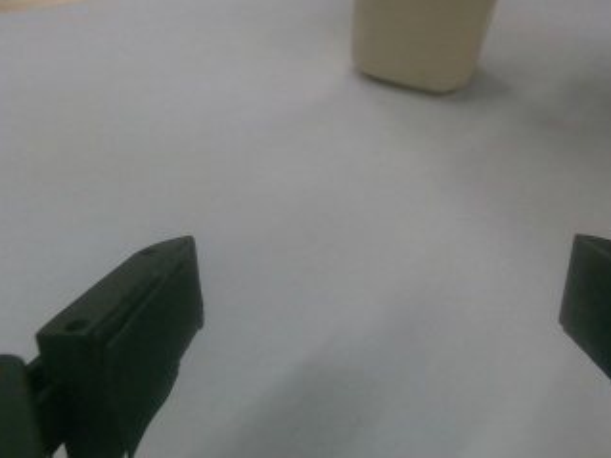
**camera to the cream cup at (x=422, y=43) distance pls
Use centimetres. Reply in plain English.**
23.9 cm from the camera.

**camera to point (x=554, y=280) distance pls
Use centimetres. Reply in plain English.**
16.9 cm from the camera.

**camera to point (x=447, y=106) distance pls
Use centimetres. Reply in plain English.**
25.8 cm from the camera.

**camera to point (x=391, y=340) distance pls
Use centimetres. Reply in plain English.**
15.1 cm from the camera.

